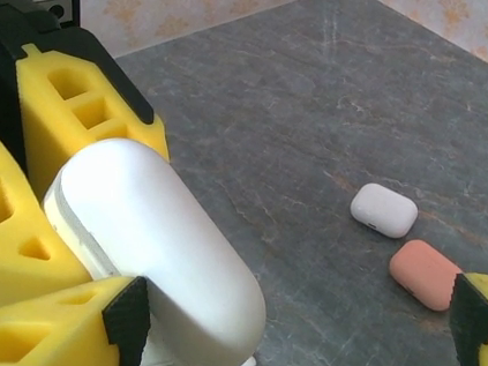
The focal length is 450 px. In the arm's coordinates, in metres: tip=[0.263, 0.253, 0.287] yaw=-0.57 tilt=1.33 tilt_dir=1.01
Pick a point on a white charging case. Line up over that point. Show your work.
White charging case: pixel (120, 204)
Where the gripper would land: below the image
Offset right in the image ~ -0.037 m
Offset up in the image ~ 0.014 m
Image right, in the arm's axes = (cos(yaw), sin(yaw)) = (cos(-0.57), sin(-0.57)) = (0.842, -0.540)
Image up, in the arm's axes = (-sin(yaw), cos(yaw)) = (0.540, 0.842)
Move = offset right * image right + offset up * image up = -0.037 * (0.842, -0.540) + 0.014 * (0.540, 0.842) = (-0.024, 0.032) m
New position = tip + move = (0.263, 0.253) + (-0.024, 0.032) = (0.239, 0.285) m
Distance to move = sqrt((-0.024)**2 + 0.032**2) = 0.040 m
Already lined up (within 0.02 m)? 0.040 >= 0.02, so no
